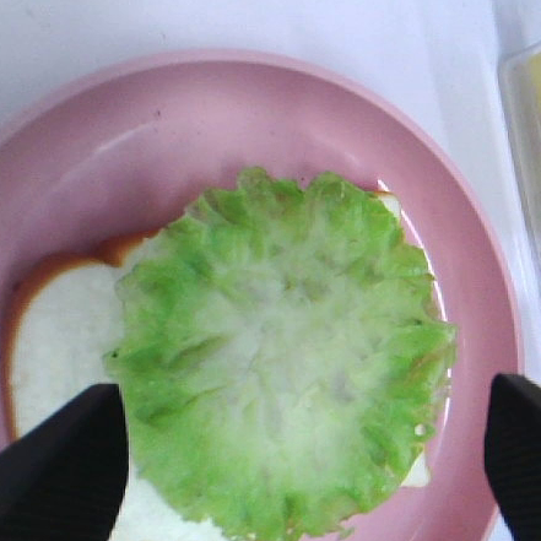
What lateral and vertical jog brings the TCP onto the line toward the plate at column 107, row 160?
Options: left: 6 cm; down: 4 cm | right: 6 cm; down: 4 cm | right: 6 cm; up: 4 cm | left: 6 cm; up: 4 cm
left: 6 cm; up: 4 cm
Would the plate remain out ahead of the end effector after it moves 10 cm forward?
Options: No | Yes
No
